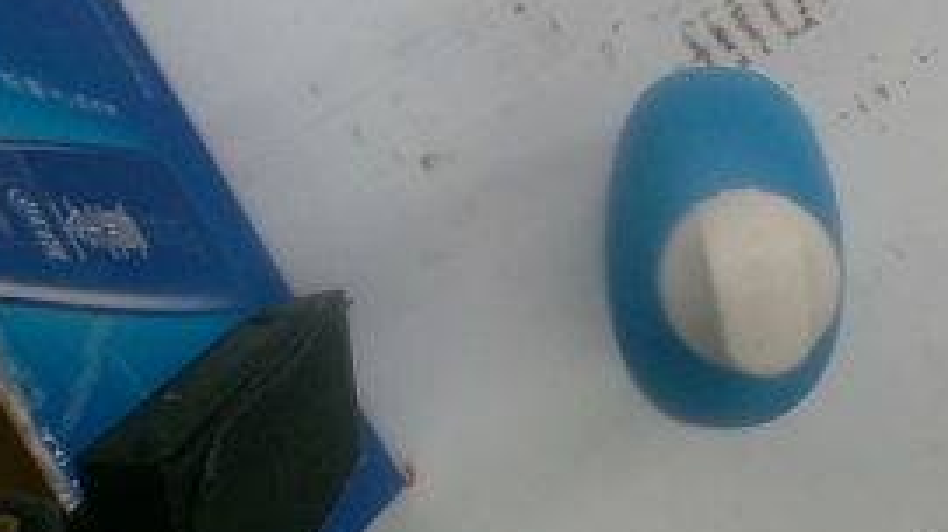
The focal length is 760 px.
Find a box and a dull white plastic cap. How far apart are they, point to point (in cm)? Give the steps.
Box: pixel (57, 225), depth: about 20.5 cm
Dull white plastic cap: pixel (750, 281), depth: about 13.0 cm
Difference across the image: about 17.3 cm
Depth difference = 20.5 - 13.0 = 7.5 cm
Distance = sqrt(difference across the image^2 + depth difference^2) = sqrt(17.3^2 + 7.5^2) = 18.9 cm
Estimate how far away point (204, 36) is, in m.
0.33
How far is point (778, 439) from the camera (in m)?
0.33
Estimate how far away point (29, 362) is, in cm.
17.1
